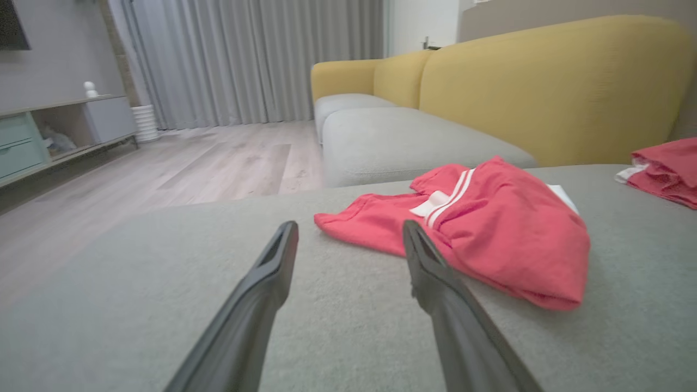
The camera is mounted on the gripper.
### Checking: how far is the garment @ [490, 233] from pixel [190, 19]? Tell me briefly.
4.030 m

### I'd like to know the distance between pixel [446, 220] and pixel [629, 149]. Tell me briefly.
Around 0.744 m.

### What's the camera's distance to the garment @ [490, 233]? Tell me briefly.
Maybe 0.220 m.

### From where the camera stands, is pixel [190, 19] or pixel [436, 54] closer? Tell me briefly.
The nearer one is pixel [436, 54].

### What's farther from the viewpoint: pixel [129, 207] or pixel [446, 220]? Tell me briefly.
Pixel [129, 207] is farther.

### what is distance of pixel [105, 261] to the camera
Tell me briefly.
Pixel [105, 261] sits about 0.301 m away.

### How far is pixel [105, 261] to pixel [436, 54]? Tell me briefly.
1.630 m

